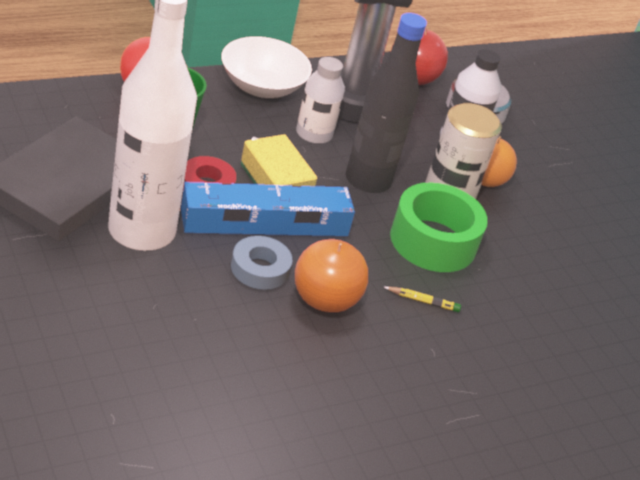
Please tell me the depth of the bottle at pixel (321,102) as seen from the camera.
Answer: around 1.47 m
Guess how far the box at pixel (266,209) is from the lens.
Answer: around 1.34 m
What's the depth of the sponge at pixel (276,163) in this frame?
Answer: around 1.40 m
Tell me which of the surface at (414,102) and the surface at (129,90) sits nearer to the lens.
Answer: the surface at (129,90)
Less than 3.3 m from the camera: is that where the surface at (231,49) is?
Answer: yes
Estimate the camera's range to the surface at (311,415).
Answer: around 1.17 m
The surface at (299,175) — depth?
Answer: around 1.40 m
